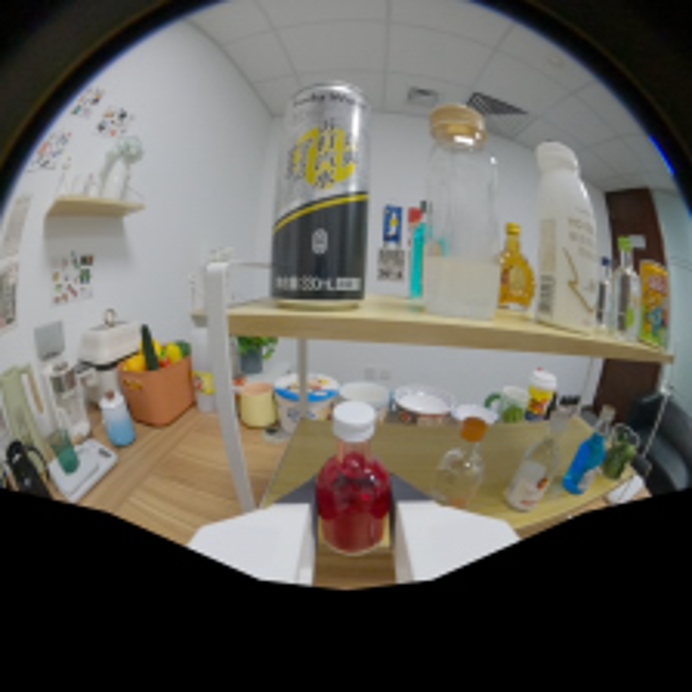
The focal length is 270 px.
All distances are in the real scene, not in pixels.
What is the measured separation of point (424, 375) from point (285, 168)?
6.710ft

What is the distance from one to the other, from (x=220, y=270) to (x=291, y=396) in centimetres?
46.1

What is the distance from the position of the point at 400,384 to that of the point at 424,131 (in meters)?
2.108

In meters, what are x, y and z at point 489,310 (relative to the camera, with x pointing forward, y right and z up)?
(0.138, 0.082, 0.021)

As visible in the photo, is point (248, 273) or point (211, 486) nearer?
point (211, 486)

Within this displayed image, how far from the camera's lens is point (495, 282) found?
13.5 centimetres

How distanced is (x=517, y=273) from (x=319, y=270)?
0.218 metres

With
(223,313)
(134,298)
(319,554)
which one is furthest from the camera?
(134,298)

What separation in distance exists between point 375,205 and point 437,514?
2.016 metres

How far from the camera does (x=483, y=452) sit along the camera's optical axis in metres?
0.279

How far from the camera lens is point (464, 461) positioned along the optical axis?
167 millimetres

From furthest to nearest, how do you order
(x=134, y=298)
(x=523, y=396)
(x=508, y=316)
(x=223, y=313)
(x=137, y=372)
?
(x=134, y=298) > (x=523, y=396) > (x=137, y=372) > (x=508, y=316) > (x=223, y=313)

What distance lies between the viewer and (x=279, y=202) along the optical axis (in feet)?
0.415

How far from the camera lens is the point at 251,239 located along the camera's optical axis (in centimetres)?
179.2

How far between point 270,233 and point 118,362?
1.615 meters

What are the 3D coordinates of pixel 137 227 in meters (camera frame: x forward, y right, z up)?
(0.698, -0.784, 0.455)

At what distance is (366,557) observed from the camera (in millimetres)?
283

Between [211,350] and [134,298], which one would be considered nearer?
[211,350]

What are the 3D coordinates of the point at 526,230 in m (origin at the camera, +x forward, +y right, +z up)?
(1.695, 1.491, 0.975)

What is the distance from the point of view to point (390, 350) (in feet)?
6.578

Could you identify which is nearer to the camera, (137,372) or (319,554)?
(319,554)

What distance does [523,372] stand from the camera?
1.983m

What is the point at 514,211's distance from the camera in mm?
1669
